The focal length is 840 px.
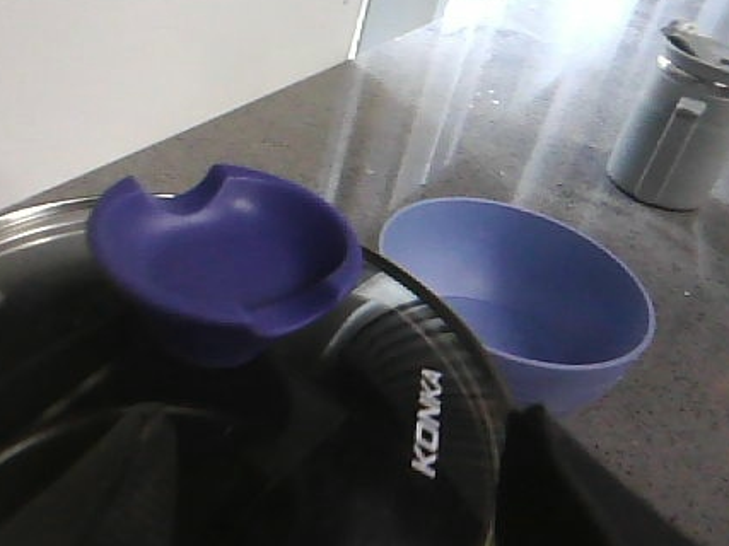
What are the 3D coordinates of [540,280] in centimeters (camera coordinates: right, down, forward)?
(10.7, 0.4, 51.5)

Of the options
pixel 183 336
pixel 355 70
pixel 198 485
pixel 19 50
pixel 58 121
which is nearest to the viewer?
pixel 198 485

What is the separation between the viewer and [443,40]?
3.086ft

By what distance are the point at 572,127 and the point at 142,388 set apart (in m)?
0.680

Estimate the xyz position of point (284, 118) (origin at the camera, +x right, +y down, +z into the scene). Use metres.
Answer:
(-0.066, -0.127, 0.684)

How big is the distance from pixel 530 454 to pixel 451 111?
2.291 ft

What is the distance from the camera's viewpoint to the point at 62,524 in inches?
3.15

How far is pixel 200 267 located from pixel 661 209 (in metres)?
0.581

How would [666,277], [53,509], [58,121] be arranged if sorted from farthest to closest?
[666,277] > [58,121] > [53,509]

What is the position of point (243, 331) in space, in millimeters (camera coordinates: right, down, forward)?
(-28, 14, 195)

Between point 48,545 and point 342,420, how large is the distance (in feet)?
0.421

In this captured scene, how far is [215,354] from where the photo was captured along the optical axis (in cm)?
20.3

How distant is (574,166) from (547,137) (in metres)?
0.053

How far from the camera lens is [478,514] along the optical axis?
0.190 m

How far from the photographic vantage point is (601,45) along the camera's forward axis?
1.056 m

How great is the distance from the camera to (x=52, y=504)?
0.275 ft

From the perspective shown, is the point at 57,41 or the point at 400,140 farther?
the point at 400,140

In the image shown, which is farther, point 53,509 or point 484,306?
point 484,306

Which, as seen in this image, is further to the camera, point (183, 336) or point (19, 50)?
point (19, 50)

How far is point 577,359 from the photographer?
0.492m

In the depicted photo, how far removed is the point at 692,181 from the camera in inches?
27.13

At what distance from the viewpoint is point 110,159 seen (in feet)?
1.861

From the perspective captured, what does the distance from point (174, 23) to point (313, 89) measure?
20.1cm
